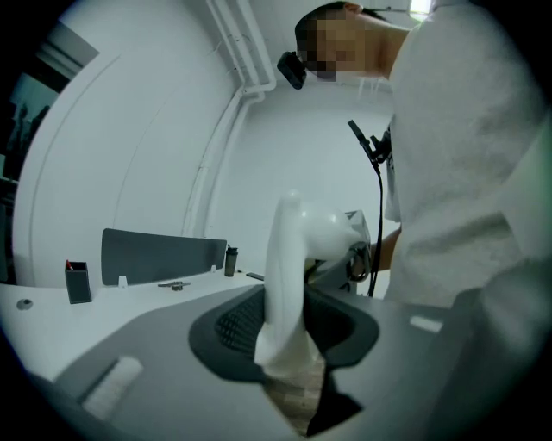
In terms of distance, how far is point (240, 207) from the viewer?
110.6cm

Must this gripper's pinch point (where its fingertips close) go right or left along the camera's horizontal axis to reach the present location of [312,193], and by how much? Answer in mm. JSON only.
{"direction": "right", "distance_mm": 278}

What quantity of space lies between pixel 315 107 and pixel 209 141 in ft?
3.930

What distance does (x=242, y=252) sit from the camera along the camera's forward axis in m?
1.047

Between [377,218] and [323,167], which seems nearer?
[377,218]

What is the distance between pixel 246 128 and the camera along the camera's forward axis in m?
1.267

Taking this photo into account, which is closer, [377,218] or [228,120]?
[377,218]

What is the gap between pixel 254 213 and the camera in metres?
1.079

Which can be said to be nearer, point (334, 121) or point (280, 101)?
point (334, 121)

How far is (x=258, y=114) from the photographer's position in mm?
1290

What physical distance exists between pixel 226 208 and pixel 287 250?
113.4cm

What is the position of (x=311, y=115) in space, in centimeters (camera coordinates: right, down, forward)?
(36.8, -112.9, 114.9)

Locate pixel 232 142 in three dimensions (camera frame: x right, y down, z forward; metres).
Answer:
(-0.457, -0.800, 1.172)

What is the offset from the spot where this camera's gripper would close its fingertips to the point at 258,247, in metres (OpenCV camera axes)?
(-0.162, 0.164, 0.924)

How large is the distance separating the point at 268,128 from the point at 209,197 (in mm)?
940

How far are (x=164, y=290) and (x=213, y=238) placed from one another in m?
0.670

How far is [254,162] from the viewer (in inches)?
45.58

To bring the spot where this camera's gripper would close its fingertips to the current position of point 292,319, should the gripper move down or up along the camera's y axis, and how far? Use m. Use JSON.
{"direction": "down", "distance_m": 0.027}

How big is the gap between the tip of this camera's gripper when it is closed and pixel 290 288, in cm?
1.4

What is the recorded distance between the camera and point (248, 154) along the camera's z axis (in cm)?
118.5

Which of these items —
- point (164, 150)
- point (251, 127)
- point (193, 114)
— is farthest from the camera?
point (251, 127)

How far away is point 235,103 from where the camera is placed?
107.3 centimetres

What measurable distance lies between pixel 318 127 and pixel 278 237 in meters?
1.440

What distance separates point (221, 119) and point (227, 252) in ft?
4.046

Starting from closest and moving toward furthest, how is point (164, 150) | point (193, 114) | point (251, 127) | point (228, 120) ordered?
point (164, 150)
point (193, 114)
point (228, 120)
point (251, 127)

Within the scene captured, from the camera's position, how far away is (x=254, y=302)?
0.292 ft

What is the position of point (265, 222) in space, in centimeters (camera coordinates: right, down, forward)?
(-9.9, 1.4, 105.3)
